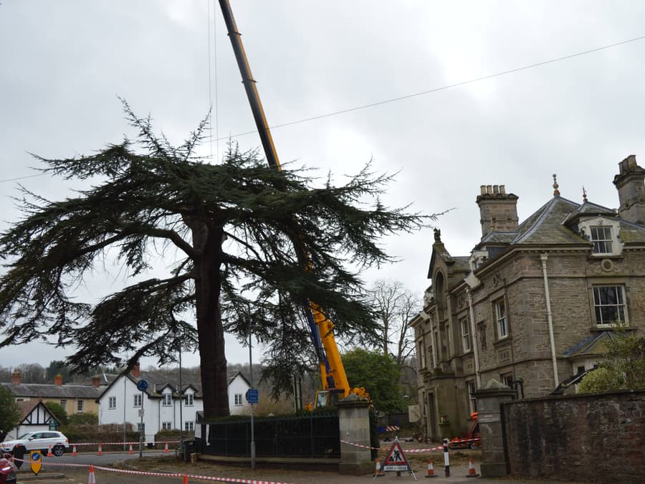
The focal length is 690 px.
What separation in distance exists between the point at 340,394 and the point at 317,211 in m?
6.10

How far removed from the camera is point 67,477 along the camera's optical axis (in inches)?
800

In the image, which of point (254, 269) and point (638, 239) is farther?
point (638, 239)

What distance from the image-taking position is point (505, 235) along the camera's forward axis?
32948mm

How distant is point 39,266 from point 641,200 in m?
26.7

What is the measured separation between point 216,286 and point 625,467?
14895 millimetres

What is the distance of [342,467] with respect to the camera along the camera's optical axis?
18.5 meters

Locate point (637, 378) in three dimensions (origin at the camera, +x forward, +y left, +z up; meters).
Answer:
(16.96, -7.74, -3.35)

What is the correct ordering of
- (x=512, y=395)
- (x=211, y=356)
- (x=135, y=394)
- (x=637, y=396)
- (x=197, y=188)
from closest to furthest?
(x=637, y=396)
(x=512, y=395)
(x=197, y=188)
(x=211, y=356)
(x=135, y=394)

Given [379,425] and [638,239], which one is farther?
[379,425]

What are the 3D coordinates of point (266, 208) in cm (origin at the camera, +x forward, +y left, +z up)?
(2043, 165, 99)

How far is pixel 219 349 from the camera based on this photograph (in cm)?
2543

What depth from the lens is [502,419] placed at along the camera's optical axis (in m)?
16.7

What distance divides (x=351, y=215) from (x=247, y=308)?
27.1 ft

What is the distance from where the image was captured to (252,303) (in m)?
24.8

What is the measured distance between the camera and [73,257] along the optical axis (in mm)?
22061

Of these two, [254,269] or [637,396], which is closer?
[637,396]

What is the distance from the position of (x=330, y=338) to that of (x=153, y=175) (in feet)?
25.0

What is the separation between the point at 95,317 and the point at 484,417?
47.6 ft

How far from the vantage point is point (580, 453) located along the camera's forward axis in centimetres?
1457

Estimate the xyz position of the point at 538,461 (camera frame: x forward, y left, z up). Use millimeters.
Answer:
(15592, -4872, -4945)

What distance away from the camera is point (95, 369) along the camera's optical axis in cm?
2698

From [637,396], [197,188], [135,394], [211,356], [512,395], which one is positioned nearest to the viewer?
[637,396]
